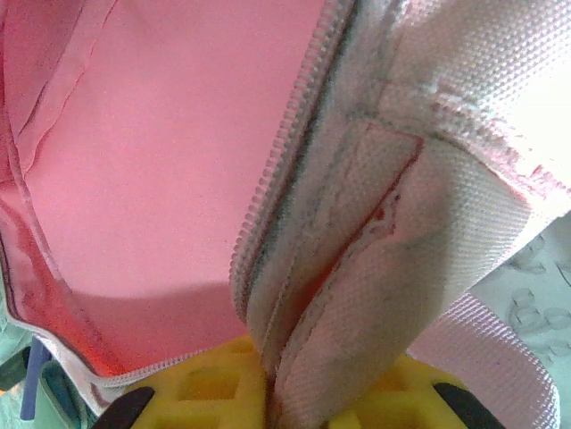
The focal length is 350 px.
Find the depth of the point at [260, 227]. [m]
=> 0.065
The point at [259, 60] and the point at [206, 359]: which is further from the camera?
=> point at [259, 60]
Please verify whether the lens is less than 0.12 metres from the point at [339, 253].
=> yep
